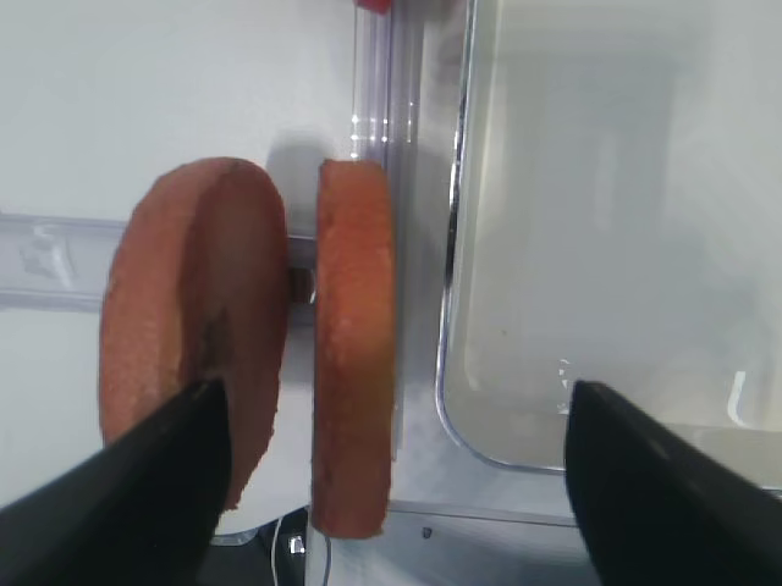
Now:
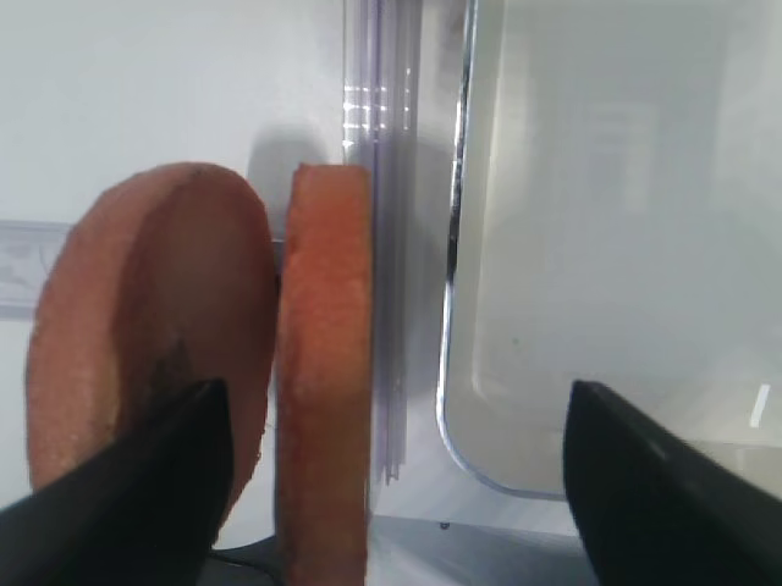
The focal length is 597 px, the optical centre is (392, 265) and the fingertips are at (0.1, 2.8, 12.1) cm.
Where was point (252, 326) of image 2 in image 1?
[273, 309]
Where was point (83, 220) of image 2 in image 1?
[145, 198]
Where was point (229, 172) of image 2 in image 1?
[257, 168]
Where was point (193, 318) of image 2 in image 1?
[233, 291]
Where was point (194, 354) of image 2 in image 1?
[234, 323]
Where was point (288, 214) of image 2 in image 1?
[320, 198]
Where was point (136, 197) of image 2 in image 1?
[189, 180]
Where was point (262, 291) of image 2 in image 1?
[279, 278]
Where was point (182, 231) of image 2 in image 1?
[226, 213]
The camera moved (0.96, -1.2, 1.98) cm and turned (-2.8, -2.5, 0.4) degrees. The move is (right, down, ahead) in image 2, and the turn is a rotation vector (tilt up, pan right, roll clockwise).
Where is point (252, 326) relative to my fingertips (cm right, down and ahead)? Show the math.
Same point in image 1: (273, 309)
Lens distortion: small
Corrected for the turn = (273, 309) rotated by (2.8, 2.5, -0.4) degrees = (300, 280)
Disparity in x = 300 - 252 = 48 px
Pixels from centre = 300 - 392 = -92 px
Depth = (focal length · move right - pixels from centre · move ahead) / disparity = (597 · 0.96 - (-92) · 1.98) / 48 = (573.12 - (-182.16)) / 48 = 755.28 / 48 = 15.7 cm
Right of the camera = (x - centre x) · depth / focal length = (252 - 392) · 15.7 / 597 = -3.7 cm
Down from the camera = (y - centre y) · depth / focal length = (326 - 265) · 15.7 / 597 = 1.6 cm
From the fingertips = (right, down, depth) - fingertips = (-3.7, 1.6, 15.7) - (0.1, 2.8, 12.1) = (-3.8, -1.2, 3.6) cm
Between the fingers? no
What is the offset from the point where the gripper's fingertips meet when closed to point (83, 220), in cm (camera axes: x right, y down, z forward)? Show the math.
Same point in image 1: (145, 198)
Lens distortion: small
Corrected for the turn = (145, 198) rotated by (2.8, 2.5, -0.4) degrees = (173, 171)
Disparity in x = 173 - 83 = 90 px
Pixels from centre = 173 - 392 = -219 px
Depth = (focal length · move right - pixels from centre · move ahead) / disparity = (597 · 0.96 - (-219) · 1.98) / 90 = (573.12 - (-433.62)) / 90 = 1006.74 / 90 = 11.2 cm
Right of the camera = (x - centre x) · depth / focal length = (83 - 392) · 11.2 / 597 = -5.8 cm
Down from the camera = (y - centre y) · depth / focal length = (220 - 265) · 11.2 / 597 = -0.8 cm
From the fingertips = (right, down, depth) - fingertips = (-5.8, -0.8, 11.2) - (0.1, 2.8, 12.1) = (-5.9, -3.6, -0.9) cm
Between the fingers? no
